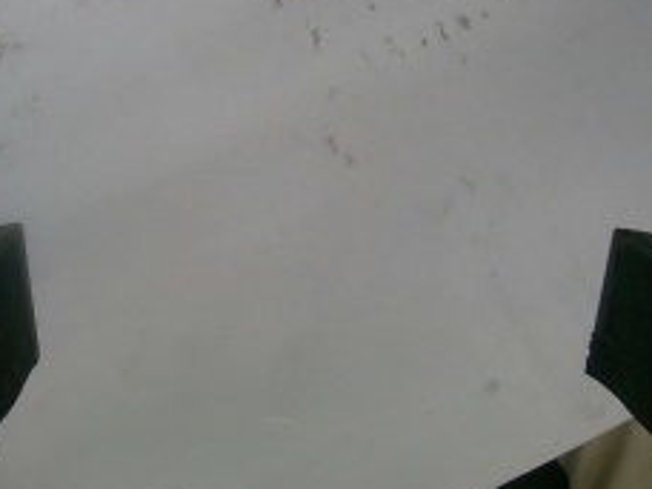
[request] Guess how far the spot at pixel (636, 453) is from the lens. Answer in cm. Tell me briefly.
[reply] Its depth is about 45.4 cm.
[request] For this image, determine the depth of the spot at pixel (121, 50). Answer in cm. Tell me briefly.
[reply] The depth is 24.8 cm.
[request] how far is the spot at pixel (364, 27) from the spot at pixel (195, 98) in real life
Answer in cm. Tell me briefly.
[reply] About 7.8 cm, straight-line.
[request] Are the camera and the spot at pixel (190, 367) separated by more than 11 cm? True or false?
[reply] True.
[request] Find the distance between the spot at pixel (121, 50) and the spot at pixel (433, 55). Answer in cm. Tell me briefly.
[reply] Looks like 13.2 cm.
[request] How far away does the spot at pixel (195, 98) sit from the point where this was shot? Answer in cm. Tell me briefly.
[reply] Maybe 25.4 cm.
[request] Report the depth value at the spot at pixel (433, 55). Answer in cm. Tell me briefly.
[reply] It's about 26.8 cm away.
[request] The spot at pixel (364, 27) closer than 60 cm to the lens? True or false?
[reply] True.
